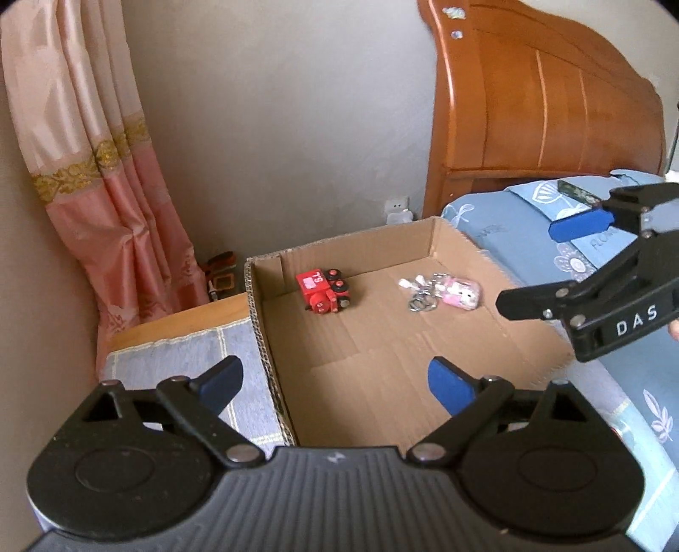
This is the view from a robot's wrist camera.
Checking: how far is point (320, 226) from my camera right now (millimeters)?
969
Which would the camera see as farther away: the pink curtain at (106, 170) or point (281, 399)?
pink curtain at (106, 170)
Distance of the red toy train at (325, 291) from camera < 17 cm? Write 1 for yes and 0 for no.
0
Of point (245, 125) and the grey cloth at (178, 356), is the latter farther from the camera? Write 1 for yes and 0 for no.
0
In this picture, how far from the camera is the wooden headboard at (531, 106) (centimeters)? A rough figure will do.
68
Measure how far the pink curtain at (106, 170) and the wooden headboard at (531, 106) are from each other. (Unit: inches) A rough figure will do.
40
